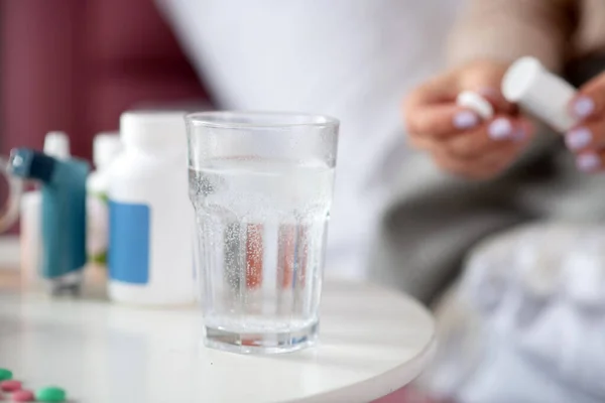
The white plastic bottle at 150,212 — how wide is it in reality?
0.05 m
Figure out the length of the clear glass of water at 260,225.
0.12 m
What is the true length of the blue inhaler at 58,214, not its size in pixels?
0.09 m
